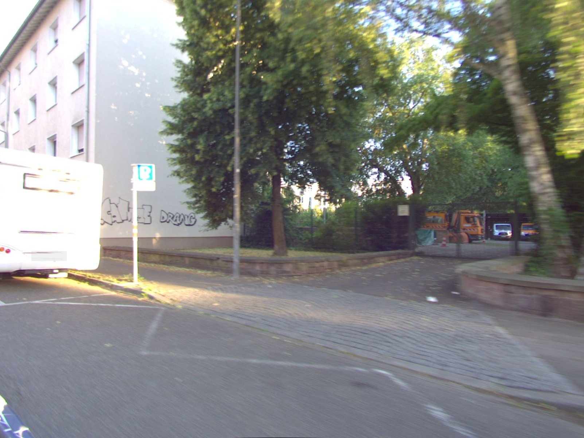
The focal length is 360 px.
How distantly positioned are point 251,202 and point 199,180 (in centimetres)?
212

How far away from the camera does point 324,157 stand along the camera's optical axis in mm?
11312

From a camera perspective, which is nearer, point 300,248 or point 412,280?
point 412,280

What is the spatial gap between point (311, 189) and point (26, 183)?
33.9 feet

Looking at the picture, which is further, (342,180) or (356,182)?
(356,182)

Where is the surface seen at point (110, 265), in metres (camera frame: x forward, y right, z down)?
(12.82, -6.51, 1.63)

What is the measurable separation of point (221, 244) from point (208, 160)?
9546 mm

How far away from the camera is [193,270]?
11.3m

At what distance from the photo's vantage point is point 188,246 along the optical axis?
19226 millimetres

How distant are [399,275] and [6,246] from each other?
30.9 ft

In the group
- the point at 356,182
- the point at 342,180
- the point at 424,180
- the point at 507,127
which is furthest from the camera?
the point at 424,180

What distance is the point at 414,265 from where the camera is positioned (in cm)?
1206

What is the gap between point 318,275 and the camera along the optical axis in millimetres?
9857

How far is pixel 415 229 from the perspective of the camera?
14936 mm

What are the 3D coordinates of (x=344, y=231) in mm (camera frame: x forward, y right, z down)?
(17384, 2502, 572)

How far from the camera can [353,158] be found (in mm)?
12416

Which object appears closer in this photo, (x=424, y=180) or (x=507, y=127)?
(x=507, y=127)

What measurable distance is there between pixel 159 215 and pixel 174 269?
24.2 feet

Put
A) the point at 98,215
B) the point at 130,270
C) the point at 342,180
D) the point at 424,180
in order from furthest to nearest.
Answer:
the point at 424,180
the point at 342,180
the point at 130,270
the point at 98,215

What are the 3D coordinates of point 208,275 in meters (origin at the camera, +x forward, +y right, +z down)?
(10.25, -2.35, 1.57)

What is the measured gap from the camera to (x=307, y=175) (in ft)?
44.8

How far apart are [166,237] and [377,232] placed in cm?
1034

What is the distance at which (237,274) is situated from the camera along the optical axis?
9718 mm
